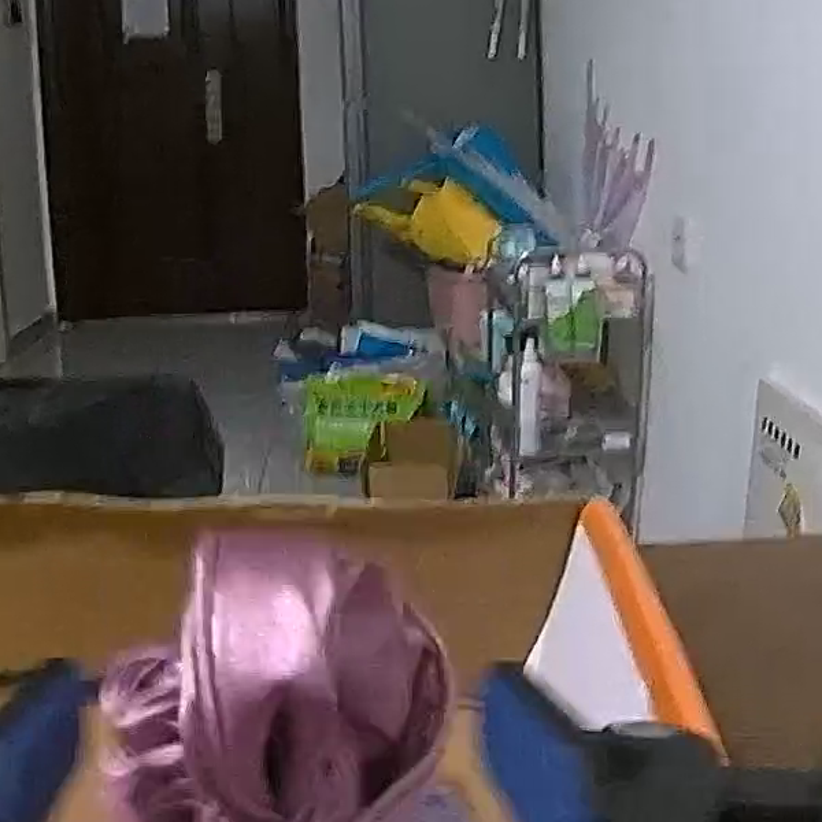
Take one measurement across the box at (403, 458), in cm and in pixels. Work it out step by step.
True span: about 19.3 cm
Opposite edges: (366, 458), (461, 458)
Apparent span = 461 - 366 = 95 px
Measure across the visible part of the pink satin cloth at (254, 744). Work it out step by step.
True span: about 4.3 cm
Opposite edges: (118, 742), (440, 749)
Apparent span = sqrt((440 - 118)^2 + (749 - 742)^2) = 322 px
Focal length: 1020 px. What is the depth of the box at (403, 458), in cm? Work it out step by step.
Distance = focal length * true span / apparent span = 1020 * 19.3 / 95 = 207.2 cm
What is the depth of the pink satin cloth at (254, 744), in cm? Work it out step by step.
Distance = focal length * true span / apparent span = 1020 * 4.3 / 322 = 13.6 cm
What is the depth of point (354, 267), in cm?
290.0
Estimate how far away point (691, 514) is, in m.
1.601
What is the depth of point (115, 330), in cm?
465.7
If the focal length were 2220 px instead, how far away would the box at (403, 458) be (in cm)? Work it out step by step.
Distance = focal length * true span / apparent span = 2220 * 19.3 / 95 = 451.0 cm
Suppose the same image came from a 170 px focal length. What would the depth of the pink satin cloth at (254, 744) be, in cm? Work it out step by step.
Distance = focal length * true span / apparent span = 170 * 4.3 / 322 = 2.3 cm
